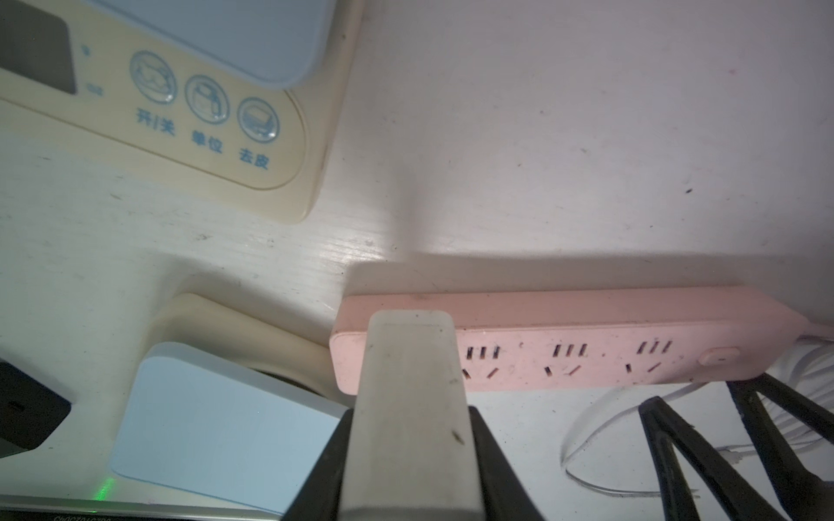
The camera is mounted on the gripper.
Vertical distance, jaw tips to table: 7 centimeters
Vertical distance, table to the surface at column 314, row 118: 2 centimeters
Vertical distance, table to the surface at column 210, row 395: 3 centimeters
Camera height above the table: 12 centimeters
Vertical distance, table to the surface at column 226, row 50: 3 centimeters
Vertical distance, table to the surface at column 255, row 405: 3 centimeters
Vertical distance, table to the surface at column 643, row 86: 0 centimeters
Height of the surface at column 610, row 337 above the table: 3 centimeters
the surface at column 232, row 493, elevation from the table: 3 centimeters
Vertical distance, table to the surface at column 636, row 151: 0 centimeters
